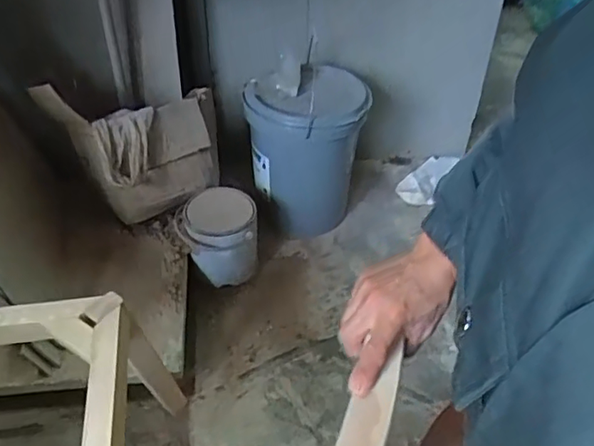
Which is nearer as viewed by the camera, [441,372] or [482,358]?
[482,358]

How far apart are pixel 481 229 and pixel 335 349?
3.446ft

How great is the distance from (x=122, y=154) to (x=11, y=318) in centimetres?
55.2

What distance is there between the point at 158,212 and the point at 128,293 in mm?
219

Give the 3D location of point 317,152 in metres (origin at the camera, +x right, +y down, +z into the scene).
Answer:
(0.052, -0.182, 1.459)

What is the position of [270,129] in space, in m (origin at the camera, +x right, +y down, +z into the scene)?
(-0.067, -0.236, 1.430)

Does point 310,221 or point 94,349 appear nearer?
point 94,349

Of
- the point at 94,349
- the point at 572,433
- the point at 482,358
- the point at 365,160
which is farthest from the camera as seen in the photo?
the point at 365,160

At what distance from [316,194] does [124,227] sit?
1.688ft

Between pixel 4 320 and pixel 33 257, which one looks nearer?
pixel 4 320

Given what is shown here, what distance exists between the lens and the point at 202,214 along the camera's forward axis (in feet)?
4.552

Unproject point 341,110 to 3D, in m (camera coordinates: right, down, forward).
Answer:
(0.114, -0.288, 1.449)

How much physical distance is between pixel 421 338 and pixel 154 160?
0.938 m

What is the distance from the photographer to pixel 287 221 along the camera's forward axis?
159.8 centimetres

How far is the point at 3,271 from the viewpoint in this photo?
4.216 feet

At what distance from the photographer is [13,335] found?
850mm

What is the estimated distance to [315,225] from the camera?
5.294ft

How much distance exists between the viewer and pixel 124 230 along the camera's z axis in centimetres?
139.1

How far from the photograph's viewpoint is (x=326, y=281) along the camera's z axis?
1.500 meters

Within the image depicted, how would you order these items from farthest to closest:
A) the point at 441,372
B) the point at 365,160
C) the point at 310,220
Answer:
1. the point at 365,160
2. the point at 310,220
3. the point at 441,372

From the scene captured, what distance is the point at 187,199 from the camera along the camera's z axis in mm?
1444

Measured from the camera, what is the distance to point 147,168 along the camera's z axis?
4.401ft

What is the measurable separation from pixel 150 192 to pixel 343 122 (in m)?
0.512
